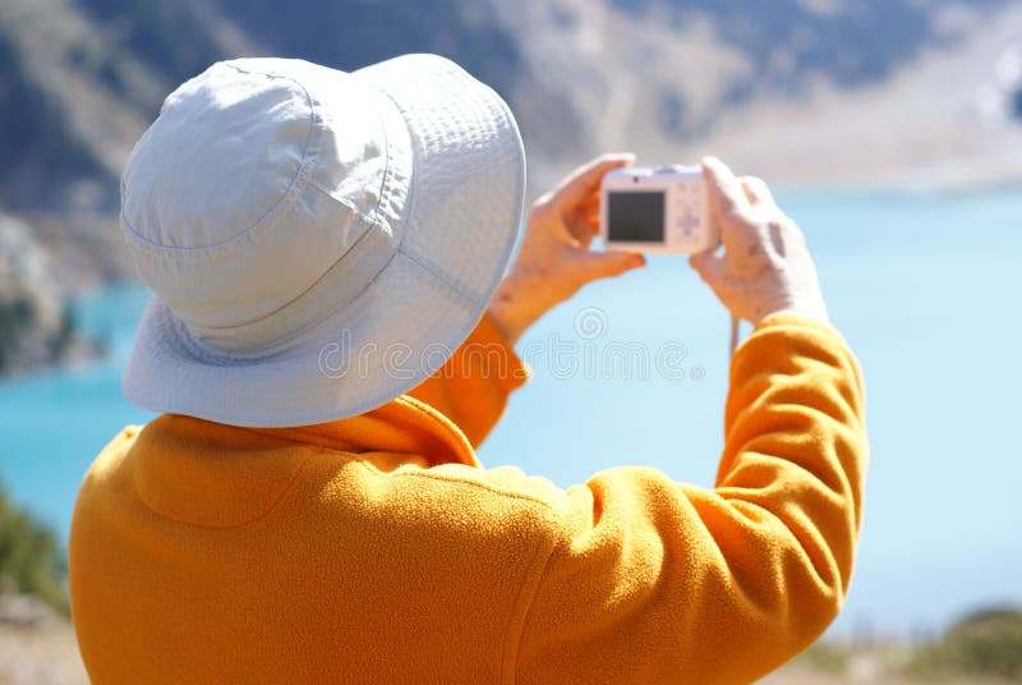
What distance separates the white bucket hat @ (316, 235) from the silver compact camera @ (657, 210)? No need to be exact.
41 cm

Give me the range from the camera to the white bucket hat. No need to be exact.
114 cm

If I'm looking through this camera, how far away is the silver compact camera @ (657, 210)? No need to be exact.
147 cm

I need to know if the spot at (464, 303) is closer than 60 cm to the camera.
no

